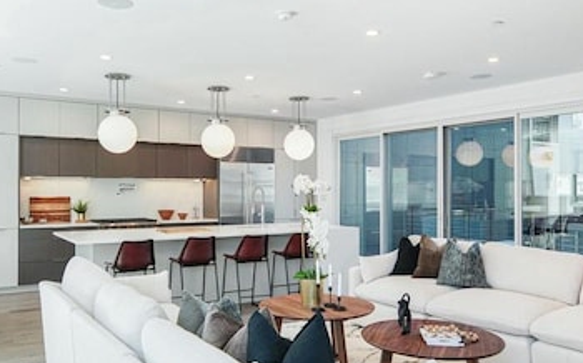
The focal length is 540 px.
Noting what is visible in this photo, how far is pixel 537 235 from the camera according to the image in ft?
20.6

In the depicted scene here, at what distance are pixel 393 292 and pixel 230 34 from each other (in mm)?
2695

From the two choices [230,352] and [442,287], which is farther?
[442,287]

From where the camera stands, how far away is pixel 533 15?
12.5ft

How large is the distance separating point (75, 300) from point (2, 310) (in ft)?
10.8

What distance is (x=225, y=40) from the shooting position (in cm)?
440

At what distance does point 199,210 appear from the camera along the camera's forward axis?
9.13 meters

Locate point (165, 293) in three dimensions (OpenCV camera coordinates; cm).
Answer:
(-91, 82, 393)

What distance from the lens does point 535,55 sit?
498 cm

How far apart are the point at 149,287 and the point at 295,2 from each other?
86.9 inches

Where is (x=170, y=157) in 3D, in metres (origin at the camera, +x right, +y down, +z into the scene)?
(-1.88, -0.38, 8.43)

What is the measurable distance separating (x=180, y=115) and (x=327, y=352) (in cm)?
687

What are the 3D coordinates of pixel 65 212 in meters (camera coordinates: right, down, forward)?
(-3.28, 0.45, 7.85)

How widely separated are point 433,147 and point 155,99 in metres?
3.88

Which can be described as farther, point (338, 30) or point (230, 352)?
point (338, 30)

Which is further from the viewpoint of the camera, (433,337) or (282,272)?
(282,272)

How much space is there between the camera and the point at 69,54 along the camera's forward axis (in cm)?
490

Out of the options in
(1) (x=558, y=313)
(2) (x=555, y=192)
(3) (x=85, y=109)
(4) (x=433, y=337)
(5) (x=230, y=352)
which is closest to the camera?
(5) (x=230, y=352)

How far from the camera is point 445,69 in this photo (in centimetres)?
550

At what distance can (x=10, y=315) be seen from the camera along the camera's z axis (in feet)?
19.2

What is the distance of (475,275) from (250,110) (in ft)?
15.3

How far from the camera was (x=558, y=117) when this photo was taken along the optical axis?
607 cm

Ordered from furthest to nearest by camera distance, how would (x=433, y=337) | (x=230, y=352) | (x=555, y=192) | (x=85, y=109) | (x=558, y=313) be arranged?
(x=85, y=109)
(x=555, y=192)
(x=558, y=313)
(x=433, y=337)
(x=230, y=352)
